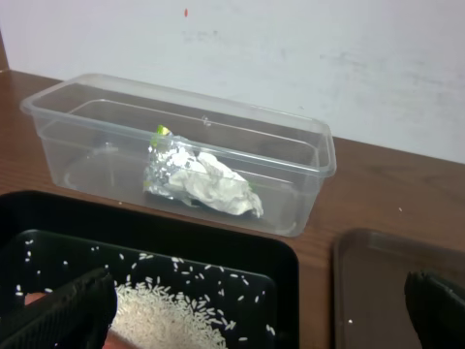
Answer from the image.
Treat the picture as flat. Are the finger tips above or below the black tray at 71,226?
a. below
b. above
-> a.
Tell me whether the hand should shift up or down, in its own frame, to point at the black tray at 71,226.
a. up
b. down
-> b.
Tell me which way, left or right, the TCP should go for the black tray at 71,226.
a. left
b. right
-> a.
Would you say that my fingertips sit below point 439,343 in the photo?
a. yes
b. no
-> b.
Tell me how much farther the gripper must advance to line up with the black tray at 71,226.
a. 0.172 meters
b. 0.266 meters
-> a.
